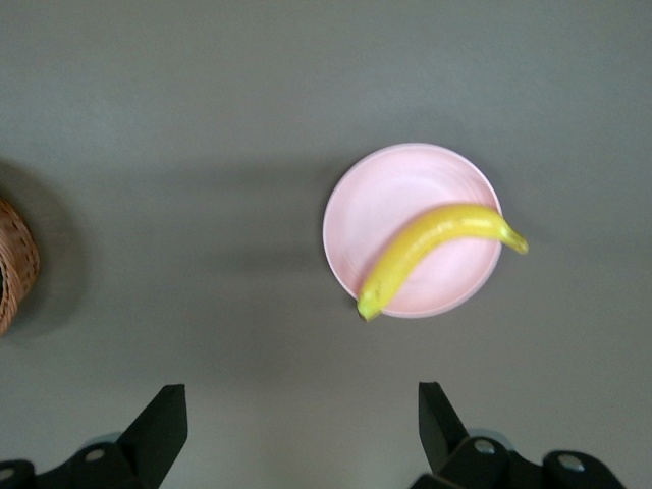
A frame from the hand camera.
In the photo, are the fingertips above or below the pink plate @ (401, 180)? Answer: Below.
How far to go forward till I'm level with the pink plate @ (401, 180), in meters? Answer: About 0.291 meters.
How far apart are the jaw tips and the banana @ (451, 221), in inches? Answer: About 11.7 inches.
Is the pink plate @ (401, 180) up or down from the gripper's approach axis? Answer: Up.
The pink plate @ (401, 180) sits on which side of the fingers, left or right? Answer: Right.
